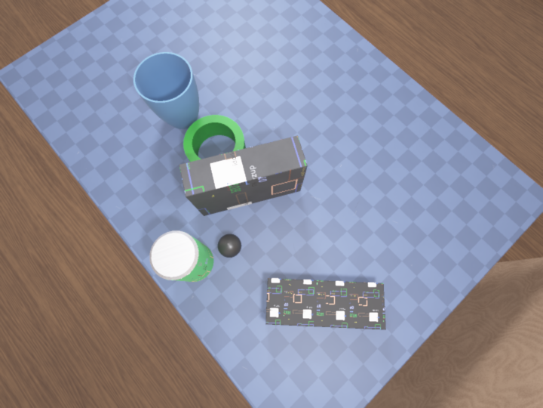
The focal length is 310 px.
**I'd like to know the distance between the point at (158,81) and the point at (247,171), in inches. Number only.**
10.3

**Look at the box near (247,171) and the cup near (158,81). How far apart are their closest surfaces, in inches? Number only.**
4.3

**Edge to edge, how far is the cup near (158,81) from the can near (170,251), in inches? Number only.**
8.1

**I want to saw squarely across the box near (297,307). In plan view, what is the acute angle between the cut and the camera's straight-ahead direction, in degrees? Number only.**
2

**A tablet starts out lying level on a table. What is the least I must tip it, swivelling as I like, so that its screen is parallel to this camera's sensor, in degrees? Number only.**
15

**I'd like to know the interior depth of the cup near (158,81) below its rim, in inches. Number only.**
4.3

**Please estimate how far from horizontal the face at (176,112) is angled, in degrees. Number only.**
86

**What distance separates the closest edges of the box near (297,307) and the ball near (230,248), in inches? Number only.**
2.5

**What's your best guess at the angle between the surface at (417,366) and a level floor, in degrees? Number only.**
90

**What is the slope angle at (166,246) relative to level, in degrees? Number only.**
0

